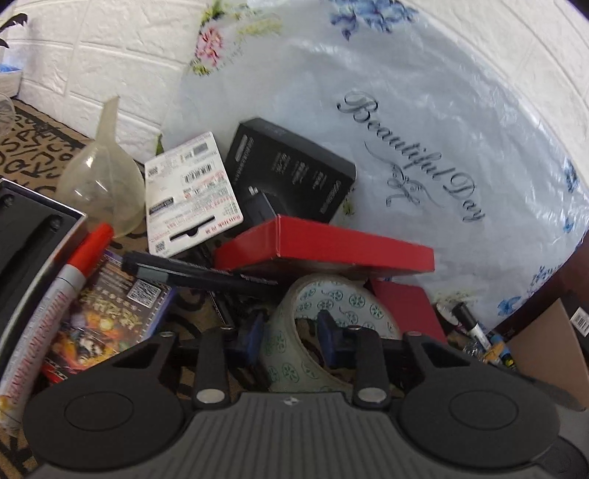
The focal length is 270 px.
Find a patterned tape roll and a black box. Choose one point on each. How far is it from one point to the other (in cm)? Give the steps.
Patterned tape roll: pixel (293, 371), depth: about 13.2 cm
Black box: pixel (268, 158), depth: about 20.4 cm
Offset across the image: about 13.4 cm
Depth offset = 20.4 - 13.2 = 7.2 cm
Total distance = sqrt(offset across the image^2 + depth offset^2) = sqrt(13.4^2 + 7.2^2) = 15.2 cm
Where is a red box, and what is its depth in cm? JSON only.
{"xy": [287, 247], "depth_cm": 12.2}
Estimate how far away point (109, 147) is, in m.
0.161
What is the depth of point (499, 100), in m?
0.159
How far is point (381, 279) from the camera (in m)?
0.230
